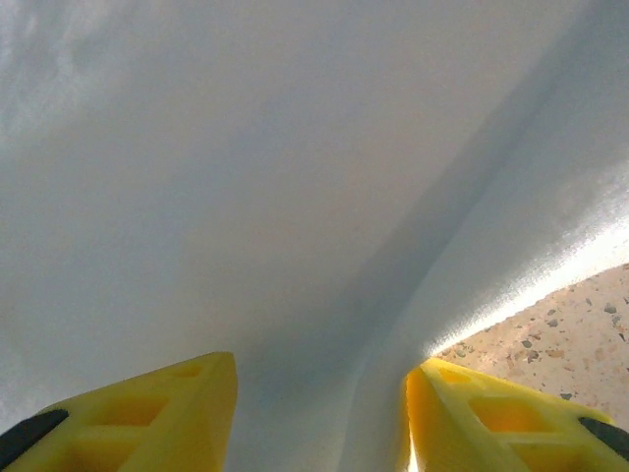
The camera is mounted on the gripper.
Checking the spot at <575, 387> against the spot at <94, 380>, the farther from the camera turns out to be the spot at <94, 380>.
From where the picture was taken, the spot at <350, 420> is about 10.9 cm away.
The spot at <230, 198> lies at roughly 11.4 cm from the camera.
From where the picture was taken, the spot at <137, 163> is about 11.9 cm away.
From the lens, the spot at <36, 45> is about 12.4 cm away.
